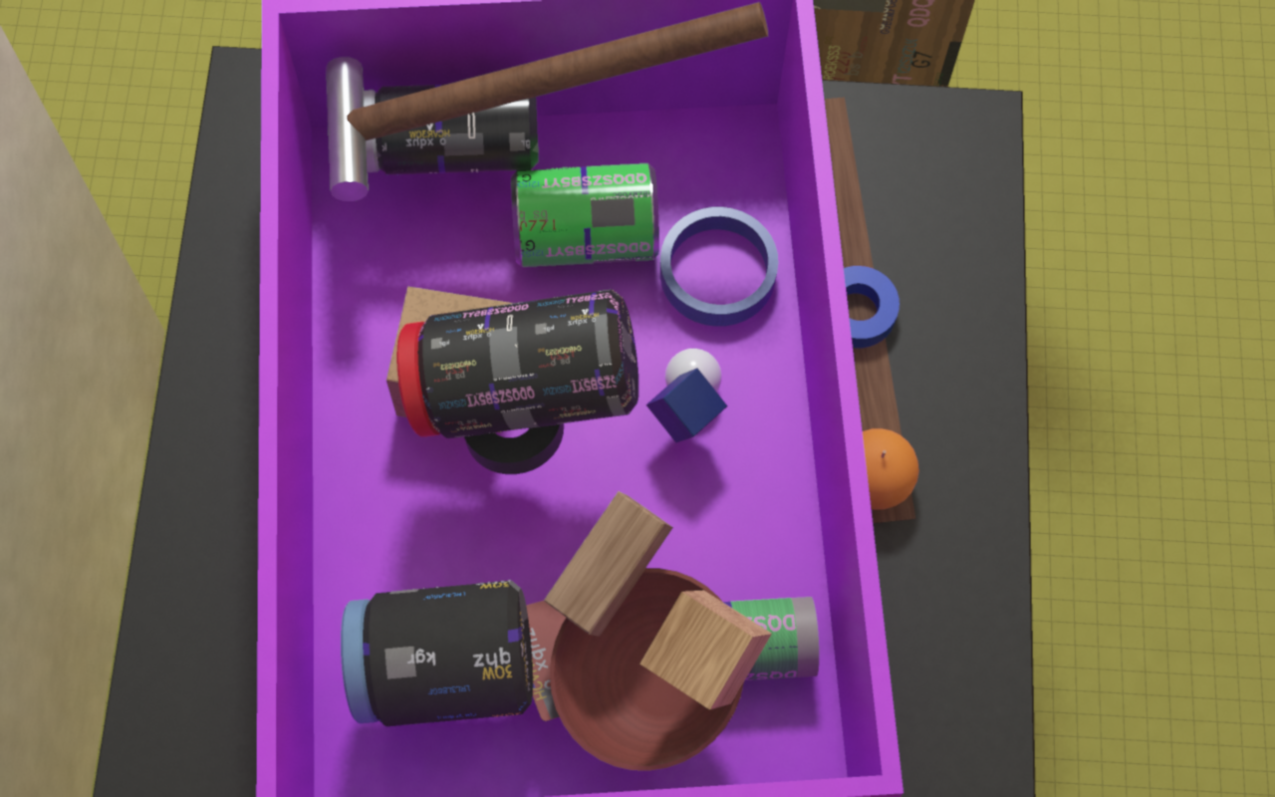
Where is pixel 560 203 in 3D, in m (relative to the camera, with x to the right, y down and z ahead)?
(-0.058, -0.146, 1.456)

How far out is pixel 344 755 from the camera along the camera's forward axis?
1.375 m

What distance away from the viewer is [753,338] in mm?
1497

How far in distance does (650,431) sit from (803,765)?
275 mm

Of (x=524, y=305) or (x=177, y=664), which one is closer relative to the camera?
(x=524, y=305)

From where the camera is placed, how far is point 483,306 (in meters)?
1.424

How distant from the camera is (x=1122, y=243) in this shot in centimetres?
224.5

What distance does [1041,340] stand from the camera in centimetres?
219.9

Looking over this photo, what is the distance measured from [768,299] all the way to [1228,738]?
2.816 feet

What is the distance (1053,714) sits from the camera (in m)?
2.042

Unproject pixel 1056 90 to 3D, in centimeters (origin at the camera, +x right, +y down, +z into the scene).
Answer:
(50.1, -36.9, 231.9)

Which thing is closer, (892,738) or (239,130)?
(892,738)

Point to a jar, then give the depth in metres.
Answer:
(437, 655), 1.261 metres

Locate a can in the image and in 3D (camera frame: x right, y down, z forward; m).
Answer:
(585, 215), at (-0.039, -0.137, 1.456)

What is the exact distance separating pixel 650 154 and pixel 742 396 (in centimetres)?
21.9

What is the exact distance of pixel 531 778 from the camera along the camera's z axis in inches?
53.96

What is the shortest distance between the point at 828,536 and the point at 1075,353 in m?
0.880

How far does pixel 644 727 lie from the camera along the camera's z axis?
52.34 inches

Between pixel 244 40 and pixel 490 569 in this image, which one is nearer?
pixel 490 569
